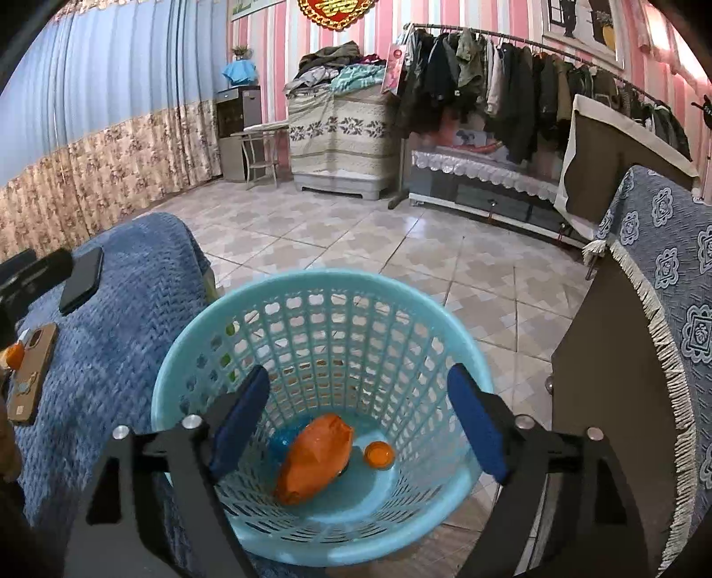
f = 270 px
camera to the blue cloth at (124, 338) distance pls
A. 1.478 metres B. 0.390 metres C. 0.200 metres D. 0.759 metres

C

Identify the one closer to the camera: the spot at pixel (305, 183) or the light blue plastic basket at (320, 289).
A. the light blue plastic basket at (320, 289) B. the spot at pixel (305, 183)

A

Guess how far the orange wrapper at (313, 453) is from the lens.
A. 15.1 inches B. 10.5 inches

B

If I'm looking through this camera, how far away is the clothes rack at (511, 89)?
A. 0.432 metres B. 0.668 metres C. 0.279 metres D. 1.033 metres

D

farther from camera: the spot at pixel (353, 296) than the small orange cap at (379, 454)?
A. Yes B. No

B

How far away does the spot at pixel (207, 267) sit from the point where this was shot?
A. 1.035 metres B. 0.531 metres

B

